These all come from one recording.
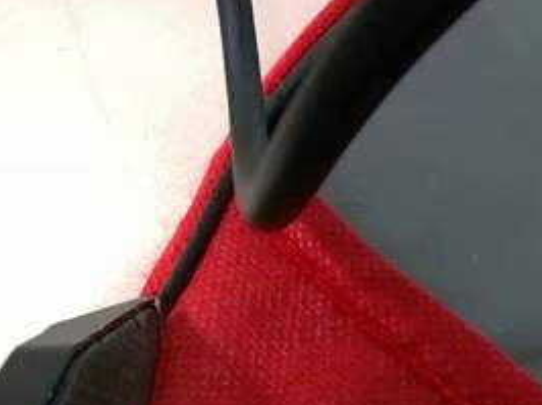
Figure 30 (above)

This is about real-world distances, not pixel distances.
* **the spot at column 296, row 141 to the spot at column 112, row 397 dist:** 3.5 cm
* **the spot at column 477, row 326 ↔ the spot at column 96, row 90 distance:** 7.8 cm
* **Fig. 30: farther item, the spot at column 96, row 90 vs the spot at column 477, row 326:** the spot at column 96, row 90
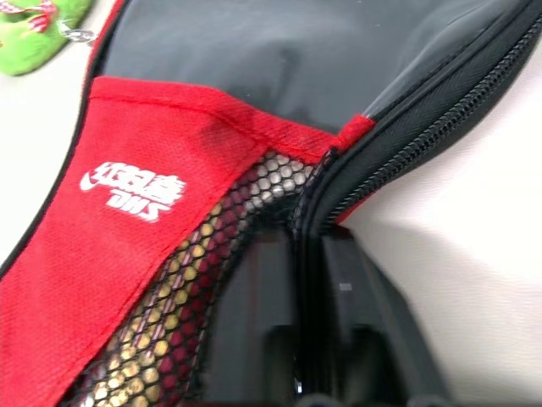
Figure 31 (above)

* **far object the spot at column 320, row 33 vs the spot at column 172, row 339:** the spot at column 320, row 33
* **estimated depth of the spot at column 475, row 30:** 8.9 cm
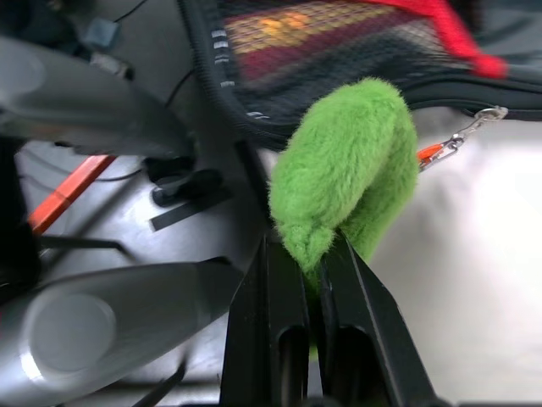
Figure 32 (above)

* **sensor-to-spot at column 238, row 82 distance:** 14.5 cm
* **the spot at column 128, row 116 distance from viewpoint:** 39.0 cm
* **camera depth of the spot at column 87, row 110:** 33.8 cm
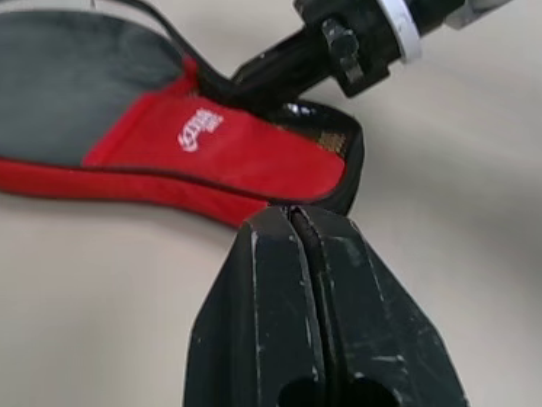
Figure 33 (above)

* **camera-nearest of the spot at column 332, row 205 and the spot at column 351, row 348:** the spot at column 351, row 348
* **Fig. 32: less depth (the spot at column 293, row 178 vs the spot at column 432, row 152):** the spot at column 293, row 178
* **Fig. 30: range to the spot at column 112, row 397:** 8.3 cm
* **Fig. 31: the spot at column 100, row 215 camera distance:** 10.0 cm
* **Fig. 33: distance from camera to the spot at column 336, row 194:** 28.0 cm
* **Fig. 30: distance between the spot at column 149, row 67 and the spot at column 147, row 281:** 4.4 cm
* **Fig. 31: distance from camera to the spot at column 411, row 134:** 8.5 cm
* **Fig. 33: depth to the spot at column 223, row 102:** 33.3 cm
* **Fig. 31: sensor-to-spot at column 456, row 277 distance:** 9.1 cm
